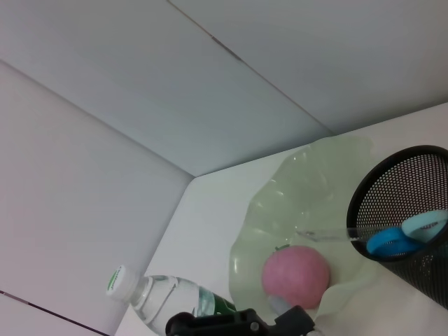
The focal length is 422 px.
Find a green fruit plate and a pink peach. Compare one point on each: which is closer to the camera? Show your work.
Green fruit plate: pixel (309, 182), depth ≈ 49.5 cm
Pink peach: pixel (295, 275), depth ≈ 39.6 cm
Compare the depths: 39.6 < 49.5
Answer: pink peach
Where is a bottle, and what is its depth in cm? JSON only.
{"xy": [162, 297], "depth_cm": 40.2}
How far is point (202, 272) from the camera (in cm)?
65.6
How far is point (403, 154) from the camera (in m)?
0.290
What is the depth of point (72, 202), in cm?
80.5
